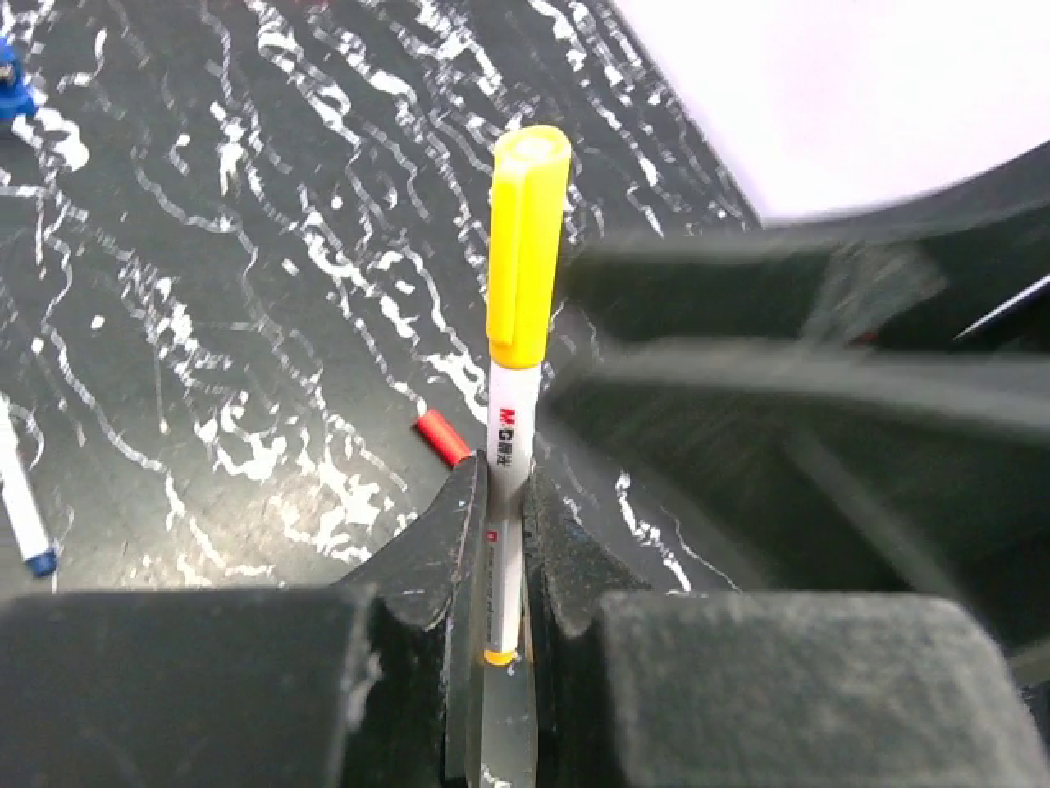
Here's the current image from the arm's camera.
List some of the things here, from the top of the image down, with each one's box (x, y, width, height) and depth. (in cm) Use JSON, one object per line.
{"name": "red marker", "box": [415, 410, 57, 56], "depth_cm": 36.2}
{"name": "blue plastic object", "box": [25, 548, 32, 30], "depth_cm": 25.7}

